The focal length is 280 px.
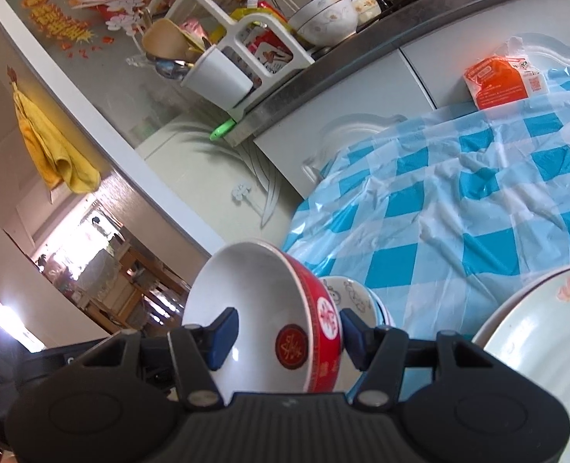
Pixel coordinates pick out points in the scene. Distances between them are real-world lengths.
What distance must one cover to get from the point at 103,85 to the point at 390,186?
2.010ft

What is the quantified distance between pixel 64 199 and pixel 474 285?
202.07 inches

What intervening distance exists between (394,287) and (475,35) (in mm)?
403

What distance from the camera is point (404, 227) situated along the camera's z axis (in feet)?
0.968

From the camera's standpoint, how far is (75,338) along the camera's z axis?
63.16 inches

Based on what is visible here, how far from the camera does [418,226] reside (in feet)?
0.922

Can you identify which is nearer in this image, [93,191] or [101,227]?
[93,191]

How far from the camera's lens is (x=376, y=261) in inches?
11.36

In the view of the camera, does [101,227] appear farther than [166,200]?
Yes

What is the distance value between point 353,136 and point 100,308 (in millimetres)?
2236

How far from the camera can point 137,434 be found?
0.039 metres

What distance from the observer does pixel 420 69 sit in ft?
1.243

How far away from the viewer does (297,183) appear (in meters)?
0.671

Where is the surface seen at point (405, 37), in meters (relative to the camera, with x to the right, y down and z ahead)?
(0.183, -0.303, 0.344)

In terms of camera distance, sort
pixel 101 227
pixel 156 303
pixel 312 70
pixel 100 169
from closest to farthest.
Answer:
1. pixel 312 70
2. pixel 100 169
3. pixel 156 303
4. pixel 101 227

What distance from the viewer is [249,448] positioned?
4.0 centimetres

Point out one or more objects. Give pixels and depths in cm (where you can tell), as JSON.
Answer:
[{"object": "like red bowl", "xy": [252, 292], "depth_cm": 17.3}, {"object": "white rack", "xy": [233, 52], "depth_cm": 49.1}, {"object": "orange packet", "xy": [500, 77], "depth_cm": 26.4}, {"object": "flowered plate", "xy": [542, 342]}, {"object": "blue checked tablecloth", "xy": [465, 207], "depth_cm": 24.9}]

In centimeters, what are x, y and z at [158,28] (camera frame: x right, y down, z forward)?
(-22.9, -37.0, 39.0)
